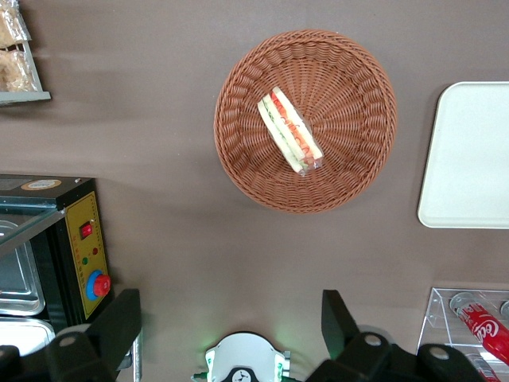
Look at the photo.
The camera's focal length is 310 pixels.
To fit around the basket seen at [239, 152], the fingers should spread 29.0 cm.
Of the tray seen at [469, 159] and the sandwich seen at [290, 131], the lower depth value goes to the sandwich.
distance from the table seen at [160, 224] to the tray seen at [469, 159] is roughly 60.1 cm
